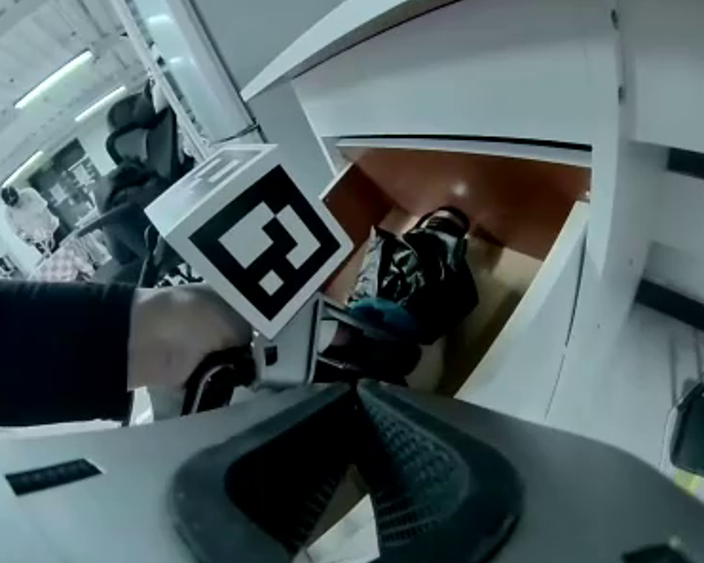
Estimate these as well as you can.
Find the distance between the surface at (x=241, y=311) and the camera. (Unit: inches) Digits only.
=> 4.6
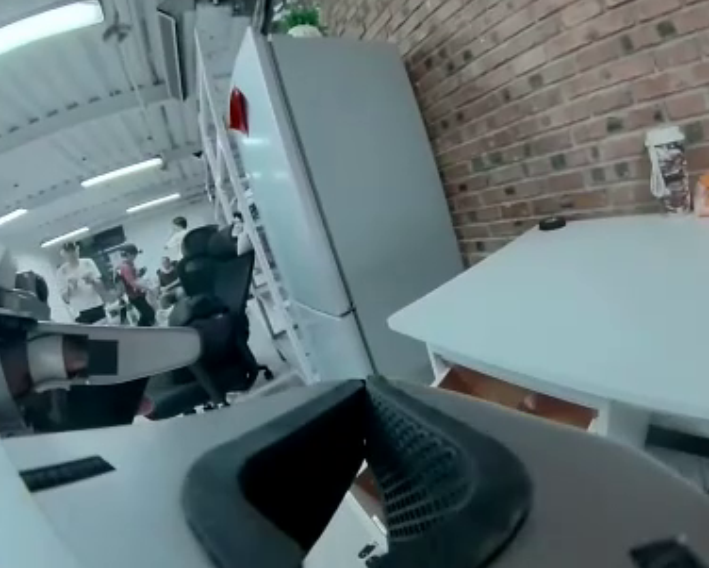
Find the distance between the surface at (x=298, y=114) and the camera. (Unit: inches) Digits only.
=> 26.0
